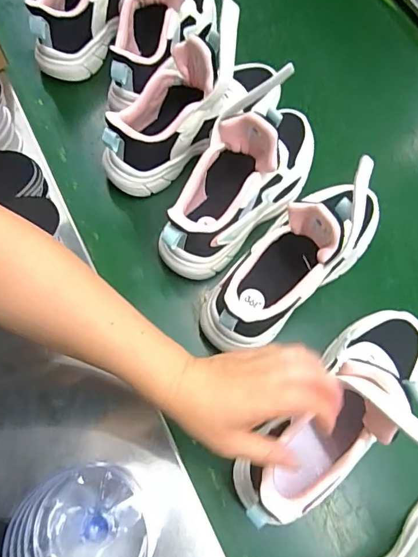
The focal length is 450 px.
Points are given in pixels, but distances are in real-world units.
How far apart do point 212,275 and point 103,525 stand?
26.6 centimetres

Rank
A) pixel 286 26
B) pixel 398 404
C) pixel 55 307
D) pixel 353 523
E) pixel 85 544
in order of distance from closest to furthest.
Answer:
1. pixel 55 307
2. pixel 398 404
3. pixel 85 544
4. pixel 353 523
5. pixel 286 26

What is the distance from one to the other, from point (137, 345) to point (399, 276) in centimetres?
35.1

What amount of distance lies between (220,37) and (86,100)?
24.1 centimetres

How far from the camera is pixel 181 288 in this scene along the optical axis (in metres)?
0.52

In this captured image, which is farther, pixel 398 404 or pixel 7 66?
pixel 7 66

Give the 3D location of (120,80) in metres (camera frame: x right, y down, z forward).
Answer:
(-0.104, -0.232, 0.524)

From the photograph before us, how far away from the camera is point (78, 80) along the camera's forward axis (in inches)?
23.81

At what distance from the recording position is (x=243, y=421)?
31.4cm

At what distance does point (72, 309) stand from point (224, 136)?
0.25 meters

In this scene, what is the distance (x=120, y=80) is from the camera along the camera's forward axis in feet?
1.72

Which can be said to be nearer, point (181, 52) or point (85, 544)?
point (85, 544)

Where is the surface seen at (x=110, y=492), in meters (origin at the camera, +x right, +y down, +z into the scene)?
(-0.089, 0.194, 0.414)

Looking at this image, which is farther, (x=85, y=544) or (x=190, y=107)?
(x=190, y=107)

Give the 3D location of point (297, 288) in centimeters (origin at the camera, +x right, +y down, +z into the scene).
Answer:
(8.3, 0.9, 42.3)

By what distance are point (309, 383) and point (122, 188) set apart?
1.105ft

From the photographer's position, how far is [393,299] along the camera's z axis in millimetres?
519

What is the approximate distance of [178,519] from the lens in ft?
2.03

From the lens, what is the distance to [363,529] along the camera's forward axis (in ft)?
1.44

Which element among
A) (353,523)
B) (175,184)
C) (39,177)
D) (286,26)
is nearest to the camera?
(353,523)

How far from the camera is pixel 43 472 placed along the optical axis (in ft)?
1.37

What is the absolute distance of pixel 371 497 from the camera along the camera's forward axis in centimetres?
45.3

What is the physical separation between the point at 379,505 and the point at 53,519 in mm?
310
